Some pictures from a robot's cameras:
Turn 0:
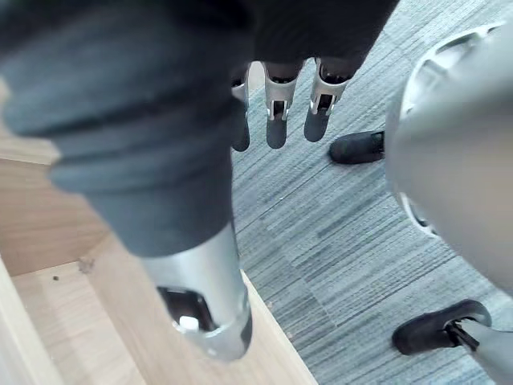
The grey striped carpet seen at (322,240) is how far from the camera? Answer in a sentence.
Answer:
The image puts the grey striped carpet seen at (322,240) at a depth of 57.0 cm.
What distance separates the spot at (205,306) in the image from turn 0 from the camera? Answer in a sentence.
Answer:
The depth of the spot at (205,306) in the image from turn 0 is 6.4 cm.
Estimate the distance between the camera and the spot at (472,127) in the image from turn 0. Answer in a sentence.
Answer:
The spot at (472,127) in the image from turn 0 appears at a camera distance of 14.9 cm.
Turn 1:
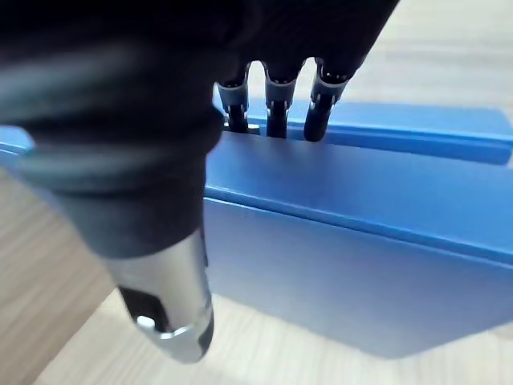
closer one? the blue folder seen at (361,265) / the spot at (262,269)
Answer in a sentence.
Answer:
Looking at the blue folder seen at (361,265) and the spot at (262,269), what sits nearer the lens is the blue folder seen at (361,265).
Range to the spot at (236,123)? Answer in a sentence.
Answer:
The scene depth at the spot at (236,123) is 16.1 cm.
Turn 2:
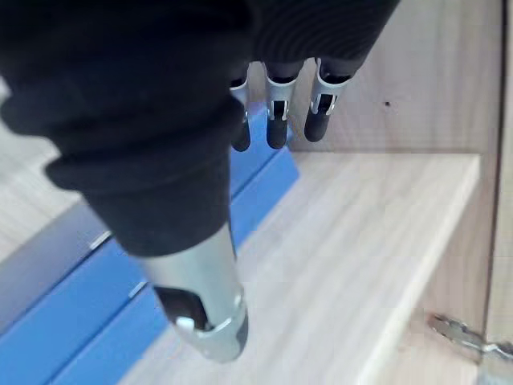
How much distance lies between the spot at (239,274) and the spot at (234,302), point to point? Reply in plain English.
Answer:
Straight-line distance, the spot at (239,274) to the spot at (234,302): 13.0 cm.
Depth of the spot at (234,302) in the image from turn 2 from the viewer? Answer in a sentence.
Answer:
The distance between the lens and the spot at (234,302) in the image from turn 2 is 7.2 cm.
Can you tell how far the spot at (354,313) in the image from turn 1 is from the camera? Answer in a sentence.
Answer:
From the lens, the spot at (354,313) in the image from turn 1 is about 17.7 cm away.
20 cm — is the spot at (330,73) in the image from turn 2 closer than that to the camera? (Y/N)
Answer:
Y
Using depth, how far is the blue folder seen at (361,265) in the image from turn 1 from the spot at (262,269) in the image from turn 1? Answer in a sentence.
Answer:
The distance of the blue folder seen at (361,265) in the image from turn 1 from the spot at (262,269) in the image from turn 1 is about 7.0 cm.
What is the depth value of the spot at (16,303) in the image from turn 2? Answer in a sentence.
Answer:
The camera sees the spot at (16,303) in the image from turn 2 at a depth of 14.3 cm.
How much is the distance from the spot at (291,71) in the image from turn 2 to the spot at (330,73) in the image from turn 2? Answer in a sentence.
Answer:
The vector from the spot at (291,71) in the image from turn 2 to the spot at (330,73) in the image from turn 2 has a length of 1.9 cm.
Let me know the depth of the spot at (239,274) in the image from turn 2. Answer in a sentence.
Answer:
The scene depth at the spot at (239,274) in the image from turn 2 is 19.7 cm.
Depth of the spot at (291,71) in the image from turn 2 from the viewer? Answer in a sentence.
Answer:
The distance from the camera to the spot at (291,71) in the image from turn 2 is 11.6 cm.
